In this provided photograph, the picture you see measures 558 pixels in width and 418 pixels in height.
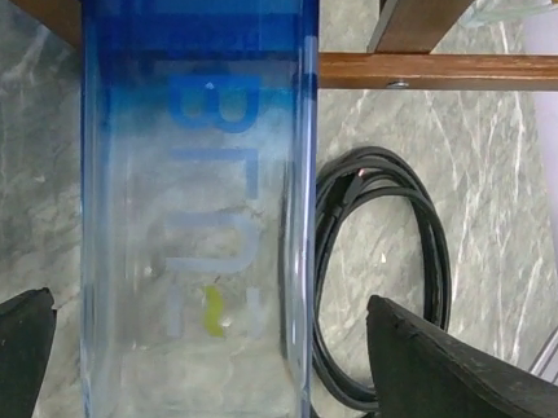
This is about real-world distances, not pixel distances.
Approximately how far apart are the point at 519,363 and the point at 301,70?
46.5cm

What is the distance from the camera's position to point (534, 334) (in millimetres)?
536

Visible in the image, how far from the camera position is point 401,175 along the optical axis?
0.348 m

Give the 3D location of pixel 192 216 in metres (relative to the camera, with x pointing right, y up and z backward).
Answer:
(-0.022, -0.002, -0.139)

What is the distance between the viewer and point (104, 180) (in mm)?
138

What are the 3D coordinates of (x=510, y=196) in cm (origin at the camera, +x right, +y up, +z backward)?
(19.4, 1.0, -48.9)

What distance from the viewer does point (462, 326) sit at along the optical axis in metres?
0.433

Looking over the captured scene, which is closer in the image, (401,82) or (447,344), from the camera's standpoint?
(447,344)

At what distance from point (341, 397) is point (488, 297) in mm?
205

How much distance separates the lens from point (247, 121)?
5.47 inches

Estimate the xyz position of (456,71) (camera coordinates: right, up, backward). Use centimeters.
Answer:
(6.1, 4.7, -20.3)

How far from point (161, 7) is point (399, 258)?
26.8 cm

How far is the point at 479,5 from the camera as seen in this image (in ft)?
1.360

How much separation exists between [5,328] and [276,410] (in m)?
0.071

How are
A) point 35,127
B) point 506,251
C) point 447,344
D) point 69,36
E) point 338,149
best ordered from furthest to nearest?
point 506,251, point 338,149, point 35,127, point 69,36, point 447,344

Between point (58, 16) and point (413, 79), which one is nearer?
point (58, 16)

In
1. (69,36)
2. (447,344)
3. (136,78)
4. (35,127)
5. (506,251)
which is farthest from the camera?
(506,251)

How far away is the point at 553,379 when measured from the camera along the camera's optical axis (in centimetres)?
57.1

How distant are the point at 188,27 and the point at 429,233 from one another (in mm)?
275

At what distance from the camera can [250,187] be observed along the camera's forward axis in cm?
13.9

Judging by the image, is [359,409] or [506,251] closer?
[359,409]

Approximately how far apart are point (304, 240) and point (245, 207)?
17 mm

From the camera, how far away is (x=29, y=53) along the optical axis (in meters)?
0.195
